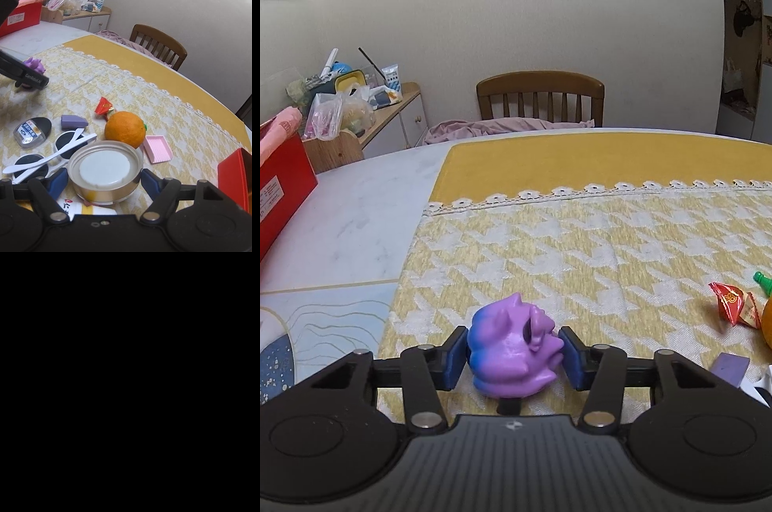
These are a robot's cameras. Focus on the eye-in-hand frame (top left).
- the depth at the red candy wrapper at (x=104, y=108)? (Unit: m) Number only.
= 0.236
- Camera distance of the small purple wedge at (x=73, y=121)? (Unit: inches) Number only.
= 8.2
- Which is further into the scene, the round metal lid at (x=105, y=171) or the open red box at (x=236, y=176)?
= open red box
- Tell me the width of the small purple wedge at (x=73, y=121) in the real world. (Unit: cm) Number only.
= 1.9
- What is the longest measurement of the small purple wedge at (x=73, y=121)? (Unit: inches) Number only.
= 1.4
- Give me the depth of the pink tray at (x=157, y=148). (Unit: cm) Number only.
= 23.5
